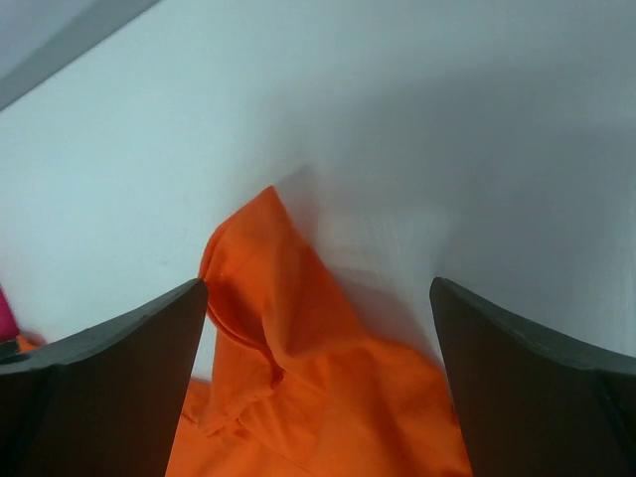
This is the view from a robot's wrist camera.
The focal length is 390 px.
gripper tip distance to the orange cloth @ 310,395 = 8.6 centimeters
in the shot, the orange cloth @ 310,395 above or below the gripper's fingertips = below
